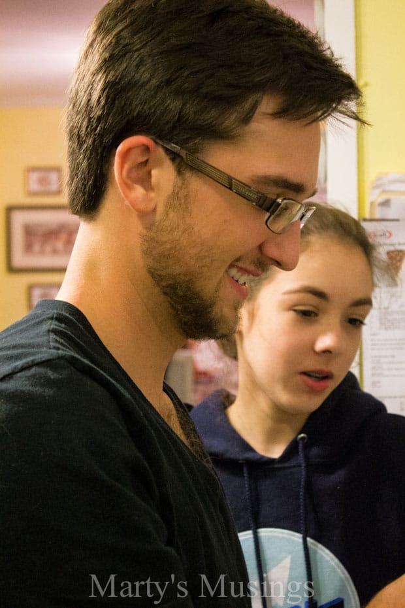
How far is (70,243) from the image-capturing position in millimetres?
4652

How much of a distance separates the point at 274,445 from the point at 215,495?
0.49 meters

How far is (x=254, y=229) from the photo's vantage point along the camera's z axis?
0.82 m

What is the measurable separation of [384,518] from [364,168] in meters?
0.90

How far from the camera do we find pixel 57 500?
529 millimetres

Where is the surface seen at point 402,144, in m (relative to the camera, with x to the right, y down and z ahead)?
(0.51, -0.41, 1.71)

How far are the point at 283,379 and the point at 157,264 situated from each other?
0.53 m

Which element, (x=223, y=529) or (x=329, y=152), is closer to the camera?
(x=223, y=529)

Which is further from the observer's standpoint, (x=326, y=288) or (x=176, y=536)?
(x=326, y=288)

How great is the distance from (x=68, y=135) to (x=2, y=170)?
157 inches

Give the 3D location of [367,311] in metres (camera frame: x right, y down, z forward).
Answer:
(0.31, 0.01, 1.27)

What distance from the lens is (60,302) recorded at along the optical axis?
0.70m

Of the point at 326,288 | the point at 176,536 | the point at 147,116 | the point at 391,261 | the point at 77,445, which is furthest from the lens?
the point at 391,261

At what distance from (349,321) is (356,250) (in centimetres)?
14

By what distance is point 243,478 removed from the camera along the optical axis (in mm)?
1264

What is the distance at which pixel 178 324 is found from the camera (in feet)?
2.72

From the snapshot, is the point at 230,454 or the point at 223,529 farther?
the point at 230,454

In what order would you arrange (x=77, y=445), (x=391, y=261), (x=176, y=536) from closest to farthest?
1. (x=77, y=445)
2. (x=176, y=536)
3. (x=391, y=261)

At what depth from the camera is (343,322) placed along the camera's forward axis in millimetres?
1235

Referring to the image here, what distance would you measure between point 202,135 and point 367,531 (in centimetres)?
79

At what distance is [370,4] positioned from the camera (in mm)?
1703

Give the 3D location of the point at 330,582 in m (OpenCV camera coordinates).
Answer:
(0.22, 0.48, 1.16)

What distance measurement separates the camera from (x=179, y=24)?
2.54 ft
